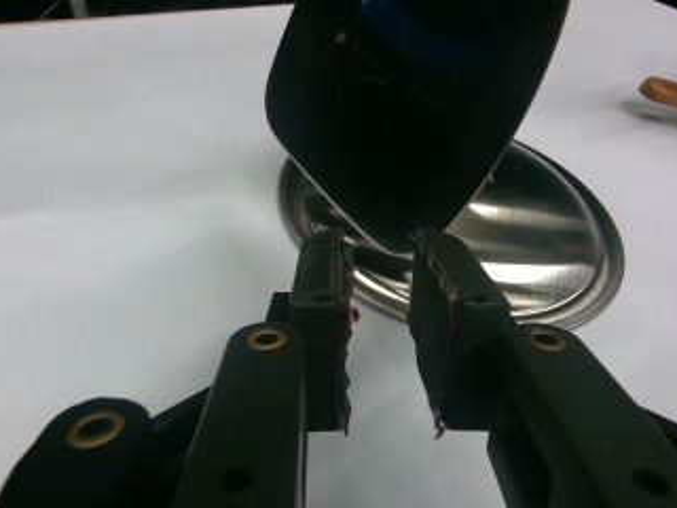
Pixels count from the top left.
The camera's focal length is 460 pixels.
The z-distance from the camera to the point at (x=432, y=144) is 5.0 in.
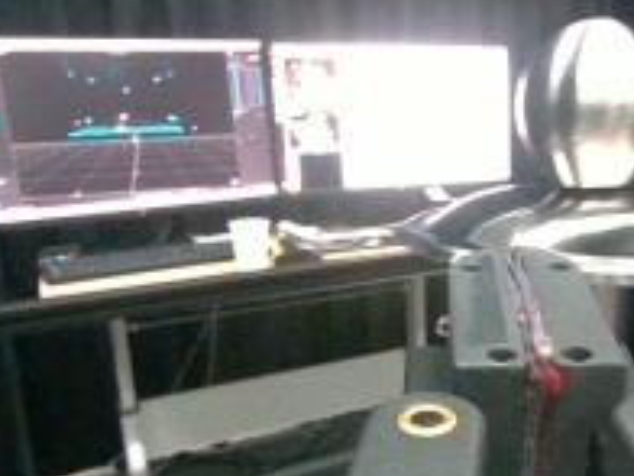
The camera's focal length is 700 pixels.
The z-distance from the camera to the point at (x=564, y=221) is 5.5 in.
